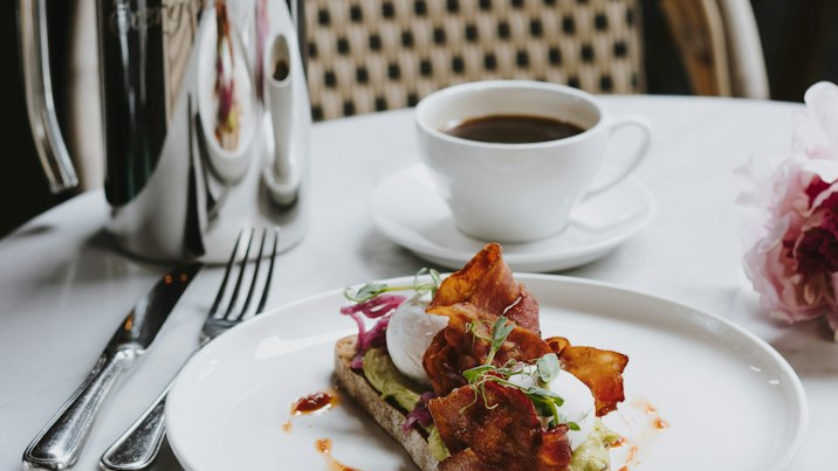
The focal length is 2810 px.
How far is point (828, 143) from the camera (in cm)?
131.7
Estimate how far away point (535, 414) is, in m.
1.120
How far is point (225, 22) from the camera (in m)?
1.347
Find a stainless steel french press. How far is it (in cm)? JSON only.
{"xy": [183, 0], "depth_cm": 134.3}
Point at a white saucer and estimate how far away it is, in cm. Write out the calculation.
Location: (452, 247)
Edges: (373, 217), (643, 227)
Apparent size = sqrt((643 - 373)^2 + (227 - 217)^2) = 270 px
Physical size: about 13.4 cm
Depth = focal length * physical size / apparent size = 2810 * 13.4 / 270 = 139.5 cm
